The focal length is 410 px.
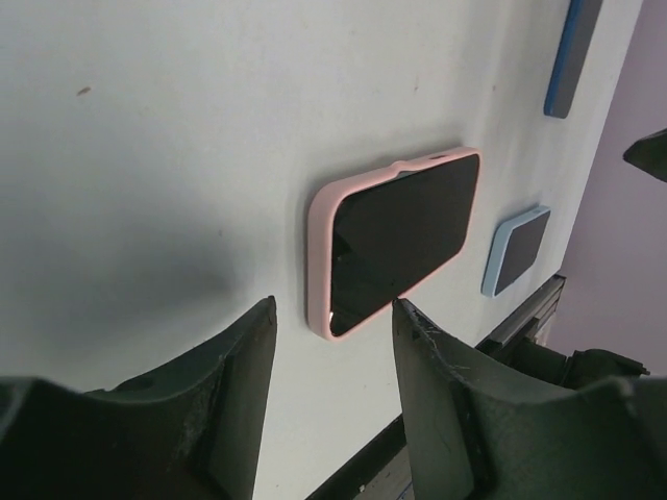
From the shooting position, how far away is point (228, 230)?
0.139 m

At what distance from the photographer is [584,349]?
0.812 metres

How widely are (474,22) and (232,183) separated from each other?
184 millimetres

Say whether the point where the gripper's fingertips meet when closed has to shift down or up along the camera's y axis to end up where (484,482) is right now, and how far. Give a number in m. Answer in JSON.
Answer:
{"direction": "down", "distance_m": 0.018}

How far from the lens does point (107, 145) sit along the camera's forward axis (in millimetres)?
102

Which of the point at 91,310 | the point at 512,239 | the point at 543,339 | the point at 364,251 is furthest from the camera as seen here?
the point at 543,339

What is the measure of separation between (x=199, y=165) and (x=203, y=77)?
25 millimetres

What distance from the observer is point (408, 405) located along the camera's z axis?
4.57 inches

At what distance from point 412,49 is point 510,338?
1.534 feet

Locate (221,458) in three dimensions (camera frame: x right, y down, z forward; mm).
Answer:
(-23, 41, 81)

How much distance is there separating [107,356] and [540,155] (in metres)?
0.430

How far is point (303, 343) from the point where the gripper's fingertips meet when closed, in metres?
0.051

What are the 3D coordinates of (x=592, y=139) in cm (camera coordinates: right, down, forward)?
(39.2, -17.5, 61.9)

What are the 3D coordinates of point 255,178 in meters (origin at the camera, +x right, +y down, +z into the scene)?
(-0.028, -0.026, 0.142)

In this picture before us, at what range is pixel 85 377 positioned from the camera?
11.5 centimetres

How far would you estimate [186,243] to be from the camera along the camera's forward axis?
128 mm

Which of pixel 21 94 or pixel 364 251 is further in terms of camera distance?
pixel 364 251

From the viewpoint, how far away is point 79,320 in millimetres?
109

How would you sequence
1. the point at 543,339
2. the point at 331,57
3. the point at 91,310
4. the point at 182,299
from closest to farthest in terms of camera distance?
1. the point at 91,310
2. the point at 182,299
3. the point at 331,57
4. the point at 543,339

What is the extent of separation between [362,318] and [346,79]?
0.364ft

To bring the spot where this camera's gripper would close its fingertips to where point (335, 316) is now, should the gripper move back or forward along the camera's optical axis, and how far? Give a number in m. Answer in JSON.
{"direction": "forward", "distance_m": 0.036}

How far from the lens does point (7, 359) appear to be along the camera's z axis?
0.323ft

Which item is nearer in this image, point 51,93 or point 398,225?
point 51,93

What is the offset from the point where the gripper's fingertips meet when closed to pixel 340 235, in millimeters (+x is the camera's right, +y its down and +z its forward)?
(3, -25, 20)

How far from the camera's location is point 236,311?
152mm

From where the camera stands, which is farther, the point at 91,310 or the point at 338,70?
the point at 338,70

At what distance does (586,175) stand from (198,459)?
2.489 ft
